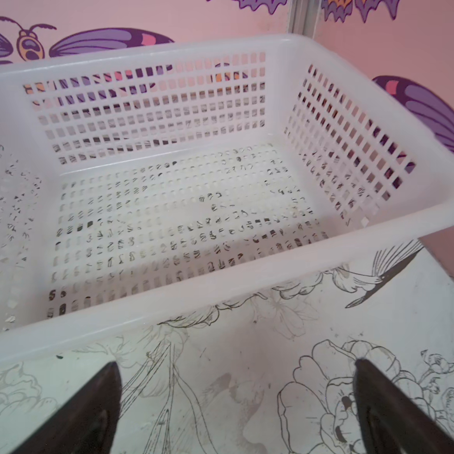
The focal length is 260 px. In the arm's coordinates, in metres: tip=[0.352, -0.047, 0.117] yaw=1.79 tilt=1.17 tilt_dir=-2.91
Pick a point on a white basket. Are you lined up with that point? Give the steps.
White basket: pixel (83, 180)
Going straight down, the gripper lands at: (240, 419)
Error right in the image ≈ -0.182 m
Error up in the image ≈ 0.209 m
Image right, in the arm's axes = (cos(yaw), sin(yaw)) = (cos(1.79), sin(1.79)) = (-0.217, 0.976)
Image up, in the arm's axes = (-sin(yaw), cos(yaw)) = (-0.976, -0.217)
Move = error right × image right + error up × image up = -0.182 × (-0.217, 0.976) + 0.209 × (-0.976, -0.217) = (-0.164, -0.223) m
Target = tip + move = (0.352, -0.047) + (-0.164, -0.223) = (0.188, -0.270) m
Distance to move = √((-0.164)² + (-0.223)²) = 0.277 m
Lined up (within 0.02 m)? 0.277 ≥ 0.02, so no
